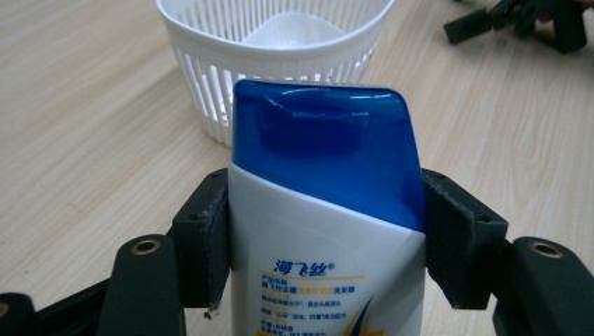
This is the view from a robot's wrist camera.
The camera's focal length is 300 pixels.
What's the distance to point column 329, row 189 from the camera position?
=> Close to 6.7 cm.
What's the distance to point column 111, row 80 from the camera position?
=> Close to 25.7 cm.
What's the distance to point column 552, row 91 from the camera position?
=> Close to 29.8 cm.
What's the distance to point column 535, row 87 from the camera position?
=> Close to 30.0 cm.
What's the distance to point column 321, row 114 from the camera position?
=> Close to 6.7 cm.
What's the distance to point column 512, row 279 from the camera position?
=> Close to 6.3 cm.
